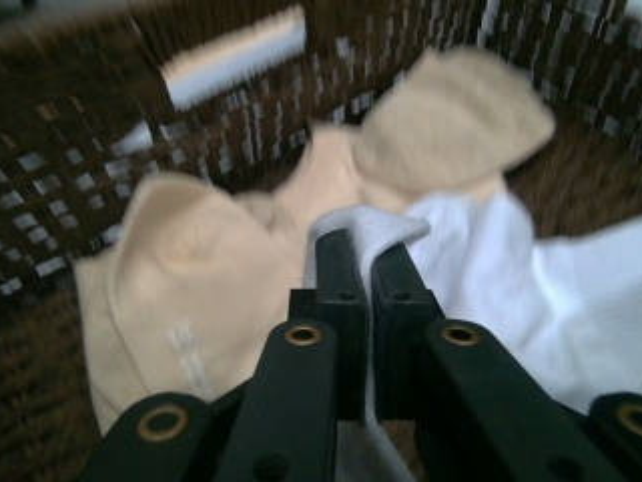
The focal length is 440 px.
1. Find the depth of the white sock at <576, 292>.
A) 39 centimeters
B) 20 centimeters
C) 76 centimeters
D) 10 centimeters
B
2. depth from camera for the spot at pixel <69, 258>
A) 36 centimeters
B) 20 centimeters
B
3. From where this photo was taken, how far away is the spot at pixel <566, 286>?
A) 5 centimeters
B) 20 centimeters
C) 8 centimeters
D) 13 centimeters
B
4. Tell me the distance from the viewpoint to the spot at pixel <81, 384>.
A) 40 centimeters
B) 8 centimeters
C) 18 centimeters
C
